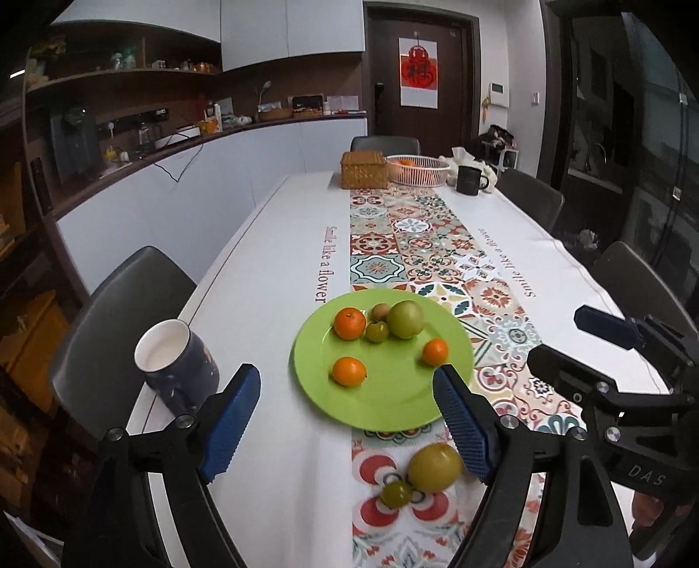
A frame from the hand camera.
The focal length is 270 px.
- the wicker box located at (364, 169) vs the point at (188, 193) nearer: The wicker box located at (364, 169)
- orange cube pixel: No orange cube in view
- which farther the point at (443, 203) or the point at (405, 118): The point at (405, 118)
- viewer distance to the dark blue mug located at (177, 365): 229 mm
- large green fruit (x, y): (405, 319)
